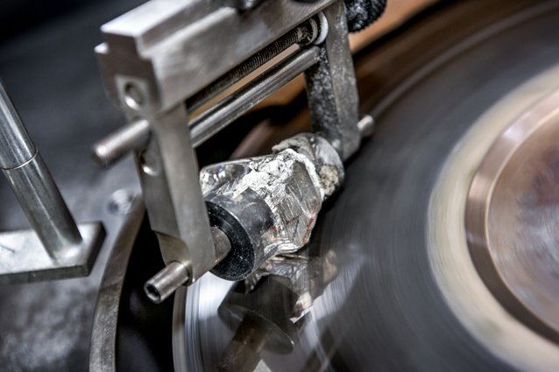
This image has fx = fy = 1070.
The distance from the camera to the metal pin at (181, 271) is 0.40 m.
